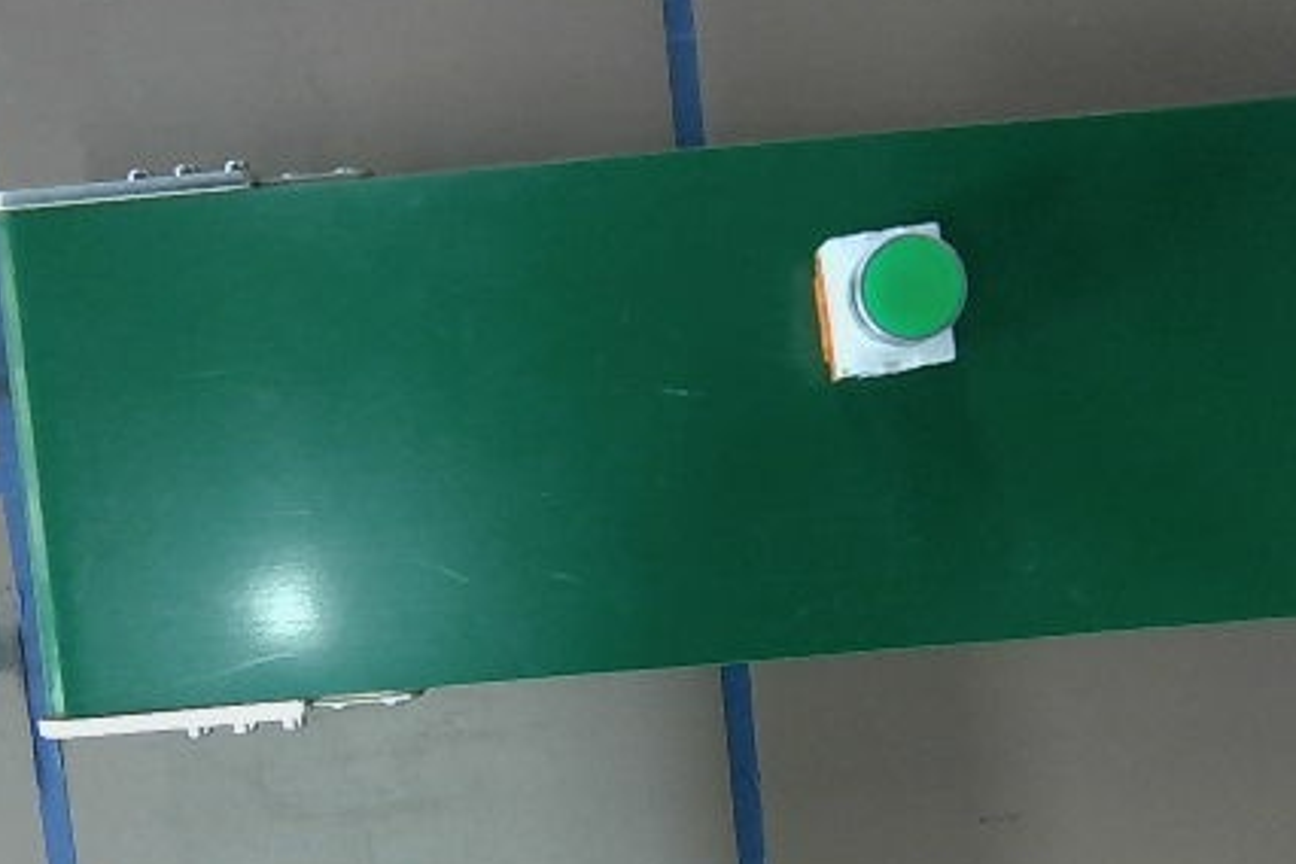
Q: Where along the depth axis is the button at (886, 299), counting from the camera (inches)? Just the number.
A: 14.6
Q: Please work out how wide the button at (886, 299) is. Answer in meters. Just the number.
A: 0.028
